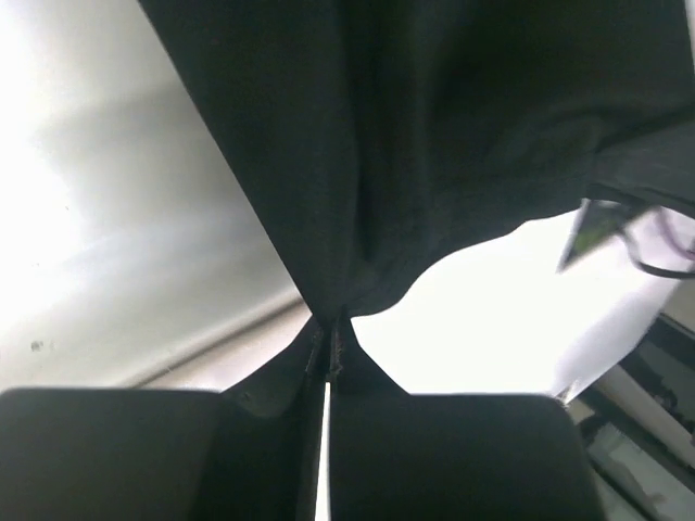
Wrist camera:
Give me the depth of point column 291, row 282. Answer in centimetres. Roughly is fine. Approximately 21cm.
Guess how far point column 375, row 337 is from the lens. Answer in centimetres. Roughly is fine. Estimated at 27cm.
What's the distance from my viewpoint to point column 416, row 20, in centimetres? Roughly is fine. About 15cm from the camera.
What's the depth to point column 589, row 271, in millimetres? About 429mm from the camera.
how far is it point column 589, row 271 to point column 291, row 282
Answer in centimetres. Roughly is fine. approx 35cm
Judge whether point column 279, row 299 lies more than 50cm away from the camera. Nope.
